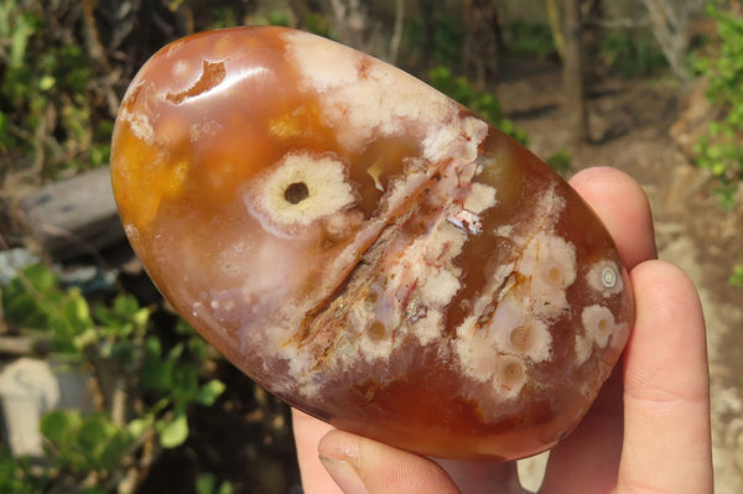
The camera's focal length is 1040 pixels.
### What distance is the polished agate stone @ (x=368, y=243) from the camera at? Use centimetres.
The camera is 21 centimetres from the polished agate stone @ (x=368, y=243).

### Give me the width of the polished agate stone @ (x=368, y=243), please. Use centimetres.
Approximately 7 centimetres.

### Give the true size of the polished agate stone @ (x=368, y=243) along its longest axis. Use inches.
It measures roughly 5 inches.

